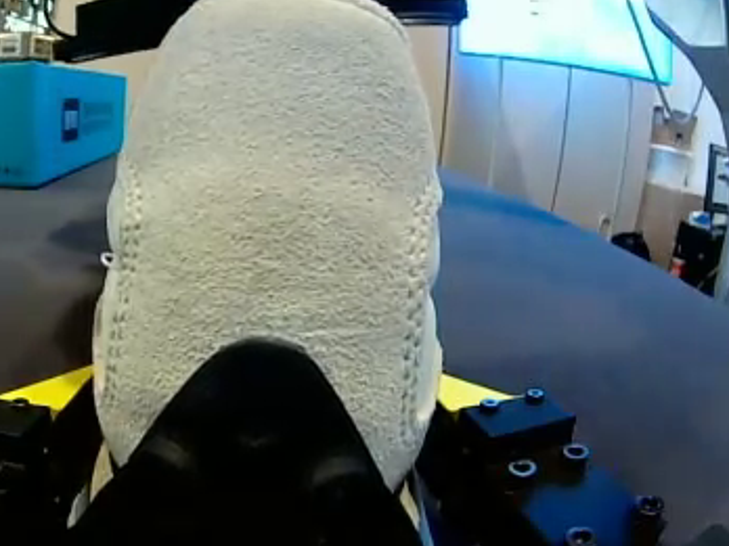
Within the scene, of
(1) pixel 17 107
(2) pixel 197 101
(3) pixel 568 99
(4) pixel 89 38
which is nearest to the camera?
(2) pixel 197 101

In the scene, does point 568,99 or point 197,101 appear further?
point 568,99

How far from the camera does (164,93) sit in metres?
0.073

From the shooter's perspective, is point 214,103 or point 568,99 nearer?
point 214,103

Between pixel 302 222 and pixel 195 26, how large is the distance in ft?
0.144

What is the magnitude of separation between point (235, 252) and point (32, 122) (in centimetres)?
44.5

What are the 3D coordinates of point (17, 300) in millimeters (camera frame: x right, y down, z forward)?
(-174, 21, 176)

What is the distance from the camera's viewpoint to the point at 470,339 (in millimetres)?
226

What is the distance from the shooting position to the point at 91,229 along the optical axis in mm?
294

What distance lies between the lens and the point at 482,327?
24.0 centimetres

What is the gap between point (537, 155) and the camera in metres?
2.360

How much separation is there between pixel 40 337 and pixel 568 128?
2.673 meters

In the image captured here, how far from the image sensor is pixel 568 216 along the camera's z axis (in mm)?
2510

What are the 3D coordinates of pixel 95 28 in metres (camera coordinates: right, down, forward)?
(-0.080, -0.074, 0.101)

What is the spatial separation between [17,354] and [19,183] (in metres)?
0.345

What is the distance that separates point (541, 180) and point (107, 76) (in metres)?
2.371

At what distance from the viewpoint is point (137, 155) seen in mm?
74

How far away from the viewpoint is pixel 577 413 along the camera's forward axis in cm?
17.0

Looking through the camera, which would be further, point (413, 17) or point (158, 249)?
point (413, 17)

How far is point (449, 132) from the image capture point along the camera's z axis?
7.251ft

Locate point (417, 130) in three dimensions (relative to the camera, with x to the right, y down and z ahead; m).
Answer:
(0.012, -0.028, 0.087)

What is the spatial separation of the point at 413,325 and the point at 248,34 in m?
0.064

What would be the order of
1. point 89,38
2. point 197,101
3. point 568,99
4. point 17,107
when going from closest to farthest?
point 197,101, point 89,38, point 17,107, point 568,99
